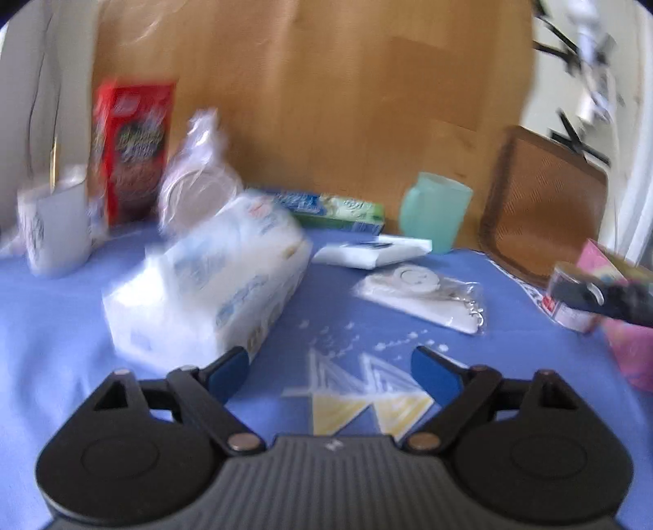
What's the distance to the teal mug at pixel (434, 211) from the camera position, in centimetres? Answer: about 36.9 cm
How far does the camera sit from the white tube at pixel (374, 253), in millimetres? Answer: about 265 mm
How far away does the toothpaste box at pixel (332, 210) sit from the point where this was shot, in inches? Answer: about 15.6 in
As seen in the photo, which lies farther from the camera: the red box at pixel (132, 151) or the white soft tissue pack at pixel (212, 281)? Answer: the red box
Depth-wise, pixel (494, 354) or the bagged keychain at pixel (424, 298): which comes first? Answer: pixel (494, 354)
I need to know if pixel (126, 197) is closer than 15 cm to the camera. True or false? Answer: false
